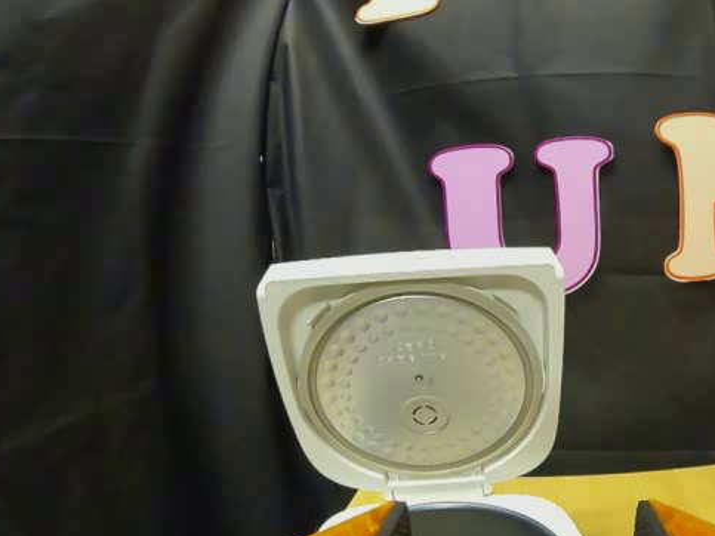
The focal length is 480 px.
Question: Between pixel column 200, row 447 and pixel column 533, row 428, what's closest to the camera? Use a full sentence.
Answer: Pixel column 200, row 447 and pixel column 533, row 428 differ in depth, and the closer of them is pixel column 533, row 428.

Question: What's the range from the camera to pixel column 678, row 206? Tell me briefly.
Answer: Pixel column 678, row 206 sits 59.5 centimeters from the camera.

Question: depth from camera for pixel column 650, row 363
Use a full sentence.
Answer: Seen from the camera, pixel column 650, row 363 lies at a depth of 64.1 centimeters.

